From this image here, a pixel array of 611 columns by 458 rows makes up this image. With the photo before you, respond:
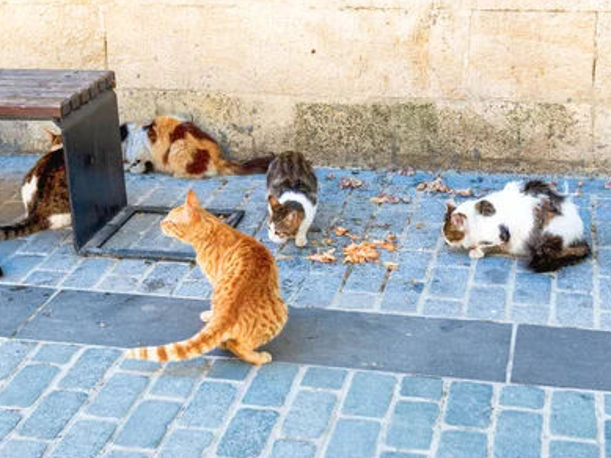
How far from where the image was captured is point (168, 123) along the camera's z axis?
766cm

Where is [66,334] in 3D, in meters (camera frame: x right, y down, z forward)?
(-1.25, 0.55, 5.26)

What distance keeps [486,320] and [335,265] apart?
1.07m

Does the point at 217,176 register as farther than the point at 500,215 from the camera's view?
Yes

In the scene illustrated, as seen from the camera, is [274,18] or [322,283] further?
[274,18]

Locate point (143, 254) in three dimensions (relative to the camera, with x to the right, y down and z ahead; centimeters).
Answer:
(-99, 16, 620)

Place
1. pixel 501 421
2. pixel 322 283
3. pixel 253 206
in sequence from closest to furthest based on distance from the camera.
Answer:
pixel 501 421 → pixel 322 283 → pixel 253 206

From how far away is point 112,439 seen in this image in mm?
4328

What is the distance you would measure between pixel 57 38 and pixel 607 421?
5.26m

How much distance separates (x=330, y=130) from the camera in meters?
7.75

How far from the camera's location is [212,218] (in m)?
5.39

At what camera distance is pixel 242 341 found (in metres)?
4.77

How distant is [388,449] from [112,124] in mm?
3417

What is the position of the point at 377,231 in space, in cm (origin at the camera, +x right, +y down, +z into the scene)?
(46, 2, 655)

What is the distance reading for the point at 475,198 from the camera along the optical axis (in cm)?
713

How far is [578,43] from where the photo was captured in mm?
7154

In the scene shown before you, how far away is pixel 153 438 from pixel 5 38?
465 centimetres

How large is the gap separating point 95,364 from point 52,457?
79cm

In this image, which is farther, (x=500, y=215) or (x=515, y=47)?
(x=515, y=47)

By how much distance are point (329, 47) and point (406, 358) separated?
323cm

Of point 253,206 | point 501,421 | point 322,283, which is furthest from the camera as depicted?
point 253,206

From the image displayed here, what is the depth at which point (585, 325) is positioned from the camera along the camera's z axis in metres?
5.24

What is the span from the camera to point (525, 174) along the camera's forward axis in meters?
7.57
